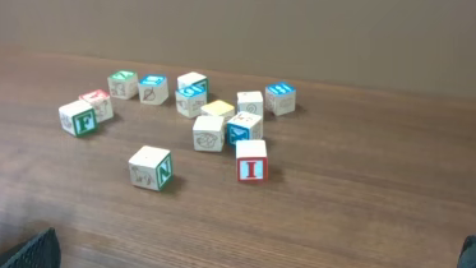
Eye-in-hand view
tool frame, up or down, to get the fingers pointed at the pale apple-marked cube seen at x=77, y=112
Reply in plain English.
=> In the end effector's frame, the vertical direction toward the pale apple-marked cube seen at x=77, y=112 is down.
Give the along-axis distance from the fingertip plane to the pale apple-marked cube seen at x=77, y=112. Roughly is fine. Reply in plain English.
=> The pale apple-marked cube seen at x=77, y=112 is 37 cm ahead.
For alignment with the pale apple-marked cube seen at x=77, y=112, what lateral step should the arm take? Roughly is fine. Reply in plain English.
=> Roughly 22 cm to the left.
